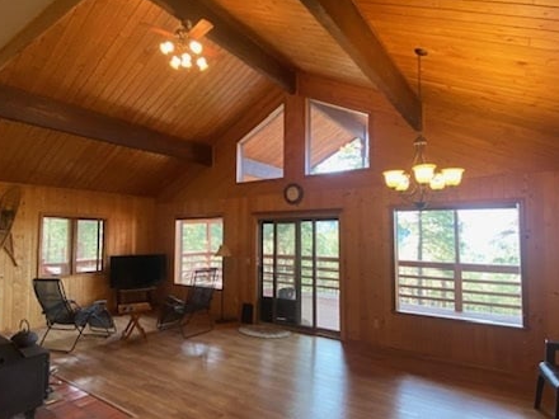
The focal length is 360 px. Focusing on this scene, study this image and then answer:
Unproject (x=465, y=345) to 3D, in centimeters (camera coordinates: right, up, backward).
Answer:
(226, -166, -424)

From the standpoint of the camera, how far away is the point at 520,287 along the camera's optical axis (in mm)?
4029

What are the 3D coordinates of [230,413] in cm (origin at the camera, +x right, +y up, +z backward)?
(-42, -180, -313)

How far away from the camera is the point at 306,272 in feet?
19.3

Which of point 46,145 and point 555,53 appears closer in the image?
point 555,53

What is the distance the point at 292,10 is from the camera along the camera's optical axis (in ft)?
11.3

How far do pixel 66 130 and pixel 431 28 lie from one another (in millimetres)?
4760

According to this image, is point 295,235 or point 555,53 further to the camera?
point 295,235

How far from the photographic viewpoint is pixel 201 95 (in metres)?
5.83

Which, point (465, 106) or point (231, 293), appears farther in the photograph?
point (231, 293)

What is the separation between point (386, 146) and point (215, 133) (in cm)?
343

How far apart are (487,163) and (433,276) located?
1563 mm

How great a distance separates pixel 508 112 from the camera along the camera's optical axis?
361cm

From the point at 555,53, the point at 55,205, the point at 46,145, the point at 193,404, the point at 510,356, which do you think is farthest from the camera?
the point at 55,205

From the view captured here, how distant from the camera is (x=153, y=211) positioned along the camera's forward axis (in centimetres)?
829

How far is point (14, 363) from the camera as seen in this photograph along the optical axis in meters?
2.96

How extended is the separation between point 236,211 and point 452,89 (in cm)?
427

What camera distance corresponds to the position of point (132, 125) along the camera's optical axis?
586 cm

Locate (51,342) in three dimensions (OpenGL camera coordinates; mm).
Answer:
(-3320, -1947, -5303)

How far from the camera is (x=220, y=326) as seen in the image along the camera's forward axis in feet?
20.2

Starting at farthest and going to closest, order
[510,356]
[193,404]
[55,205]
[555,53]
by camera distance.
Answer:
[55,205]
[510,356]
[193,404]
[555,53]

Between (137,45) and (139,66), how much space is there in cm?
36

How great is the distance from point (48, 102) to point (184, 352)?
12.4ft
